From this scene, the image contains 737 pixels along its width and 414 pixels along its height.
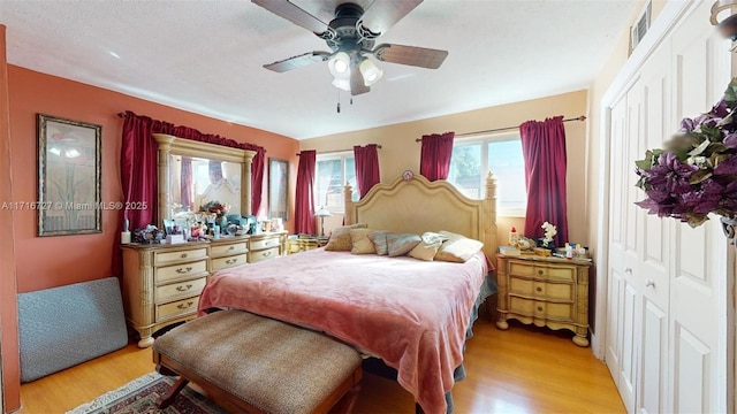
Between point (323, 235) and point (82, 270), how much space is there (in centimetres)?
287

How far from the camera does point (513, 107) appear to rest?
128 inches

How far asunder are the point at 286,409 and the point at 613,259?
8.26 ft

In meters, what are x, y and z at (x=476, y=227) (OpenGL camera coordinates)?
(1.31, -0.25, -3.33)

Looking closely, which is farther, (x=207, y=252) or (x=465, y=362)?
(x=207, y=252)

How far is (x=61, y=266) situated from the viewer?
256 cm

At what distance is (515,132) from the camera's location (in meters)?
3.28

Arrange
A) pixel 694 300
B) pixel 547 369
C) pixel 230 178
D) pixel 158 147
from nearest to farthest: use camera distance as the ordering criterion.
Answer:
1. pixel 694 300
2. pixel 547 369
3. pixel 158 147
4. pixel 230 178

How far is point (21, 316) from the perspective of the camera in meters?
2.18

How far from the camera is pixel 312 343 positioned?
161 cm

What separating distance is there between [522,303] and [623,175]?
1577 mm

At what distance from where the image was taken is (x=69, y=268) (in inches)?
103

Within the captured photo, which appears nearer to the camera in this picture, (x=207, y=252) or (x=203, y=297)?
(x=203, y=297)

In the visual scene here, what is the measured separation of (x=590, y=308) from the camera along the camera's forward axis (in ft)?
8.76

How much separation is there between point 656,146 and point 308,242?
3951 mm

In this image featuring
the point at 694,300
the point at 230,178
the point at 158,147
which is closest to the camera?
the point at 694,300

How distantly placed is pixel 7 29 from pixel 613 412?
15.7ft

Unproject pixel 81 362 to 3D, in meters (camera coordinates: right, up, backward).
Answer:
(-2.44, -1.32, -2.32)

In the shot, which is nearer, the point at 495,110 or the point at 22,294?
the point at 22,294

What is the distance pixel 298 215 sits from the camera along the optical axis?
4.88m

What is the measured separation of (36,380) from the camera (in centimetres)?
210

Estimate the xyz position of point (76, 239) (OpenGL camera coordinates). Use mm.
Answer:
(-2833, -318, -2648)

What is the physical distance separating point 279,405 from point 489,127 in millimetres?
3445
